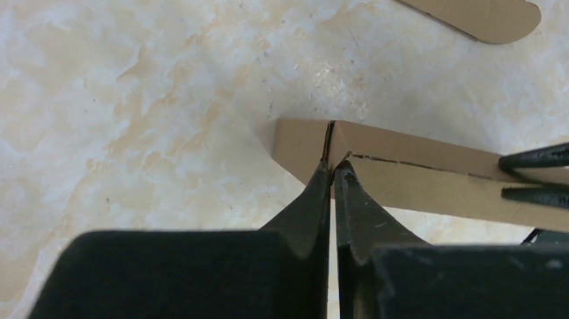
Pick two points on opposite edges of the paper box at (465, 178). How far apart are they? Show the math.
True size ≈ 3.0 cm
Endpoints: (458, 215), (472, 148)
Size in the image = √((472 − 458)² + (215 − 148)²) = 68 px
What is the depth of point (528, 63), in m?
0.353
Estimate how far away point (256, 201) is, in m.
0.273
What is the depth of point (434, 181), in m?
0.153
